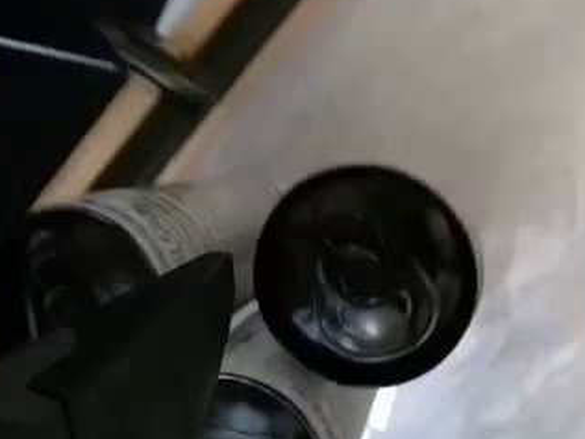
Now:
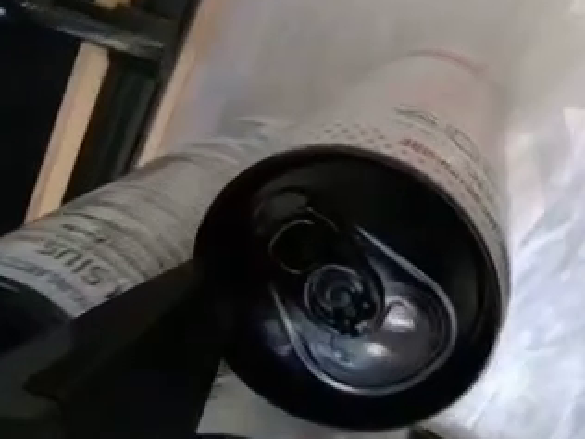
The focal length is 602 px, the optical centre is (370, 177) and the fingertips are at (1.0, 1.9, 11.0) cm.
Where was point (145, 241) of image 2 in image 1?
[197, 227]
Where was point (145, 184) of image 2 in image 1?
[194, 188]
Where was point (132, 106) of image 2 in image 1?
[163, 138]
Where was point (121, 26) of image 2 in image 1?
[181, 71]
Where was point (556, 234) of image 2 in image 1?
[499, 326]
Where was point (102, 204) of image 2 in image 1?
[165, 192]
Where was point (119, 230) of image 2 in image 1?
[181, 213]
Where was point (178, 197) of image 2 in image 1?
[221, 204]
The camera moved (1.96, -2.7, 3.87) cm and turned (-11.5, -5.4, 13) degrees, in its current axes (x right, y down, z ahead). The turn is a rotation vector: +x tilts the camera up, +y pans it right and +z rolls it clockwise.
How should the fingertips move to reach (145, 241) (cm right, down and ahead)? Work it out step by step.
Same point in image 1: (197, 227)
Lens distortion: small
Without the rotation = (197, 227) rotated by (11.5, 5.4, -13) degrees = (259, 137)
Disparity in x = 259 - 145 = 114 px
Pixels from centre = 259 - 370 = -111 px
Depth = (focal length · move right - pixels from centre · move ahead) / disparity = (602 · 1.96 - (-111) · 3.87) / 114 = (1179.92 - (-429.57)) / 114 = 1609.49 / 114 = 14.1 cm
Right of the camera = (x - centre x) · depth / focal length = (145 - 370) · 14.1 / 602 = -5.3 cm
Down from the camera = (y - centre y) · depth / focal length = (241 - 177) · 14.1 / 602 = 1.5 cm
Offset = (right, down, depth) - fingertips = (-5.3, 1.5, 14.1) - (1.0, 1.9, 11.0) = (-6.3, -0.4, 3.1) cm
Would closing now pinch that exact spot? no
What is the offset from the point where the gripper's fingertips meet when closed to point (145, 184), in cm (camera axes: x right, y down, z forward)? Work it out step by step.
Same point in image 1: (194, 188)
Lens distortion: small
Without the rotation = (194, 188) rotated by (11.5, 5.4, -13) degrees = (246, 101)
Disparity in x = 246 - 145 = 101 px
Pixels from centre = 246 - 370 = -124 px
Depth = (focal length · move right - pixels from centre · move ahead) / disparity = (602 · 1.96 - (-124) · 3.87) / 101 = (1179.92 - (-479.88)) / 101 = 1659.8 / 101 = 16.4 cm
Right of the camera = (x - centre x) · depth / focal length = (145 - 370) · 16.4 / 602 = -6.1 cm
Down from the camera = (y - centre y) · depth / focal length = (184 - 177) · 16.4 / 602 = 0.2 cm
Offset = (right, down, depth) - fingertips = (-6.1, 0.2, 16.4) - (1.0, 1.9, 11.0) = (-7.1, -1.7, 5.4) cm
Would closing now pinch that exact spot? no
